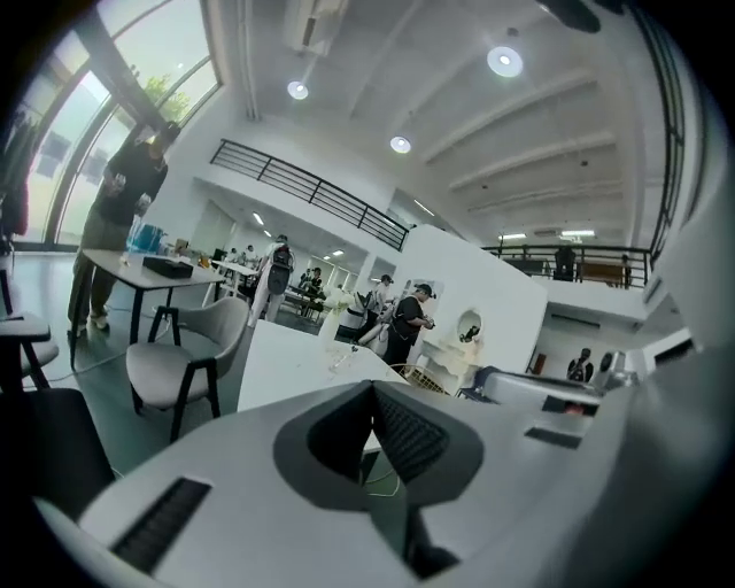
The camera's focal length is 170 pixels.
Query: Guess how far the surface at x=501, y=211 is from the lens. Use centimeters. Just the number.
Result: 520
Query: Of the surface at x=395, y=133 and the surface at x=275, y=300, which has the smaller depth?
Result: surface at x=275, y=300
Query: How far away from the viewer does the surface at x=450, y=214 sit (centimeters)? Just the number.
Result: 573
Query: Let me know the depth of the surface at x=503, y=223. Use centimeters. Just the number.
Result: 565
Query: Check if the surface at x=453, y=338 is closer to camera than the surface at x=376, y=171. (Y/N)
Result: Y
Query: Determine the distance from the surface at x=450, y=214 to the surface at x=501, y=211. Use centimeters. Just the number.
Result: 201
